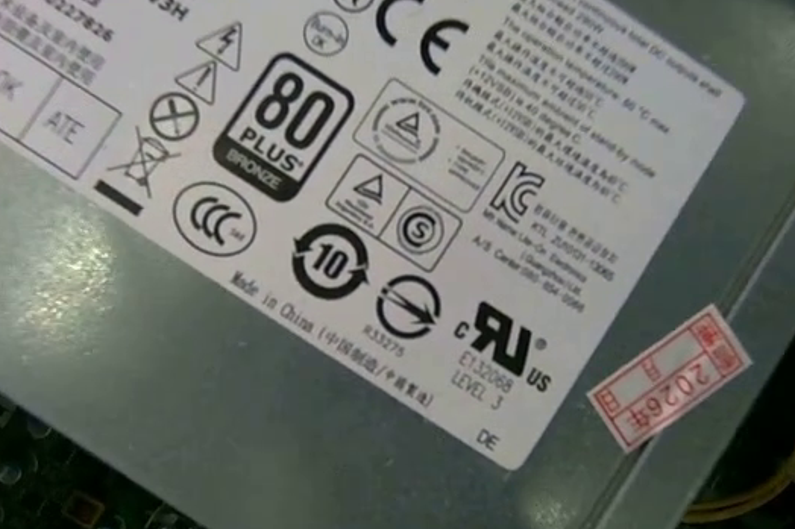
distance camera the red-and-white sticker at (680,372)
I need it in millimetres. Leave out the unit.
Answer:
56
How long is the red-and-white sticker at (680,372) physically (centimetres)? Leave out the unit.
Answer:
1.5
